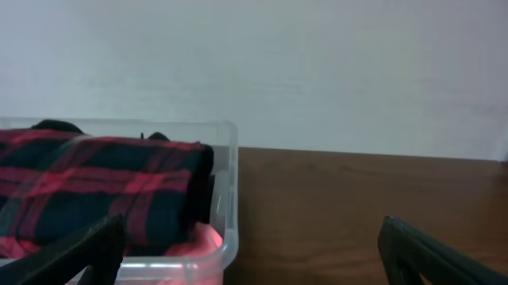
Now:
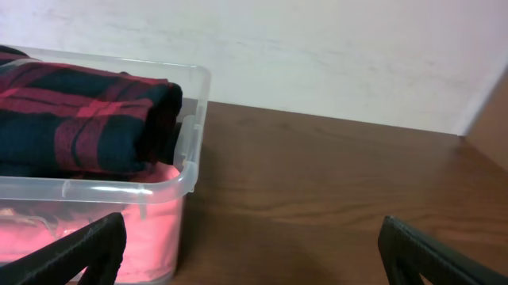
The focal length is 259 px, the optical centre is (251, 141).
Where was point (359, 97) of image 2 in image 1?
[384, 131]
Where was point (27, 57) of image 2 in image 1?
[80, 133]
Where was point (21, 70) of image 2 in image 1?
[76, 149]
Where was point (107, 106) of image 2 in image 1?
[151, 179]
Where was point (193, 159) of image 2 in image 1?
[232, 226]
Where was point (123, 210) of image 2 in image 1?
[169, 282]
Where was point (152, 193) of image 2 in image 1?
[197, 266]
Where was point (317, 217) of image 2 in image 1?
[358, 266]
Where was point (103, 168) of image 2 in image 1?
[151, 242]
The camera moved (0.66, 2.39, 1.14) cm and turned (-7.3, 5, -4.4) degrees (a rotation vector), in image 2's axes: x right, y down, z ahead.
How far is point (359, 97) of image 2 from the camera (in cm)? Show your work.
Match in image 1: (384, 131)
Lens distortion: small
Corrected for the turn = (384, 131) rotated by (7.3, -5, 4.4) degrees = (359, 108)
Disparity in y = 108 - 97 = 11 px
Pixels from centre = 108 - 141 = -33 px
Depth = (focal length * move down - pixels from centre * move ahead) / disparity = (259 * 2.39 - (-33) * 1.14) / 11 = (619.01 - (-37.62)) / 11 = 656.63 / 11 = 59.7 cm
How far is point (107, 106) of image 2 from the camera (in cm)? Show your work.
Match in image 1: (151, 179)
Lens distortion: small
Corrected for the turn = (151, 179) rotated by (7.3, -5, 4.4) degrees = (124, 138)
Disparity in y = 138 - 106 = 32 px
Pixels from centre = 138 - 141 = -3 px
Depth = (focal length * move down - pixels from centre * move ahead) / disparity = (259 * 2.39 - (-3) * 1.14) / 32 = (619.01 - (-3.42)) / 32 = 622.43 / 32 = 19.5 cm
